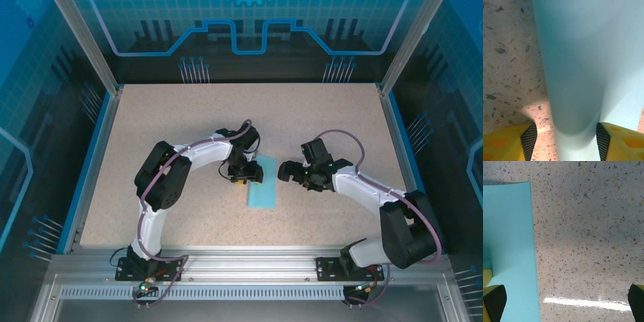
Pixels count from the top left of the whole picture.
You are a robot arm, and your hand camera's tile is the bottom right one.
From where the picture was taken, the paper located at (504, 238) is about 0.177 m away.
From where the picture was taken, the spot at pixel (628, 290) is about 0.122 m away.
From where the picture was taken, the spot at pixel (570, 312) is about 0.148 m away.
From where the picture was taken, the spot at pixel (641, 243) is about 0.115 m away.
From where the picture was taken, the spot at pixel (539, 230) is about 0.154 m away.
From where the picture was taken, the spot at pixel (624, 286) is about 0.123 m away.
